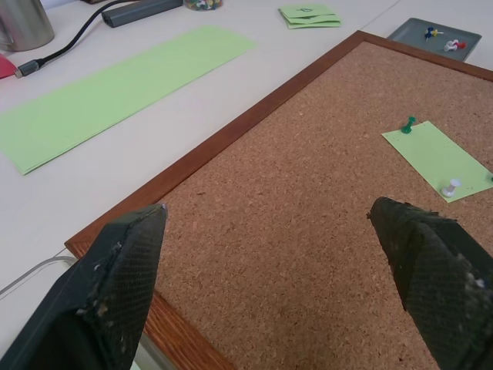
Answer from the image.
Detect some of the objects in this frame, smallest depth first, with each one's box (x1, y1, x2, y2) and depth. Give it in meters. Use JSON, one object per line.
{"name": "cork board", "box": [67, 32, 493, 369], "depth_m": 0.182}
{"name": "white push pin", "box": [441, 179, 461, 197], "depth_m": 0.208}
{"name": "green paper note", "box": [382, 121, 493, 203], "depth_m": 0.234}
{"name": "green push pin", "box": [401, 116, 416, 134], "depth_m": 0.251}
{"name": "long green paper strip", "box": [0, 26, 254, 174], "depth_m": 0.272}
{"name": "metal mug", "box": [0, 0, 55, 52], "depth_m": 0.357}
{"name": "white push pin", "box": [444, 40, 458, 52], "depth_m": 0.358}
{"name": "gray tray", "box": [387, 18, 481, 61], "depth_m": 0.384}
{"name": "green paper note", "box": [287, 15, 340, 25], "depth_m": 0.430}

